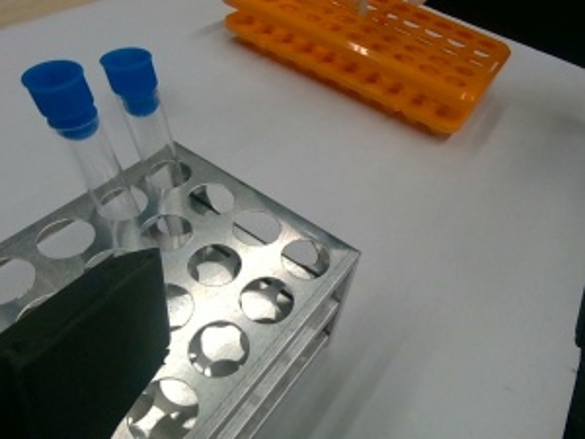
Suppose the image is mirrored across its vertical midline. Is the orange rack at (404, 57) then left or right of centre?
Left
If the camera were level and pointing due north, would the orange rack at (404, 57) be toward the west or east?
East
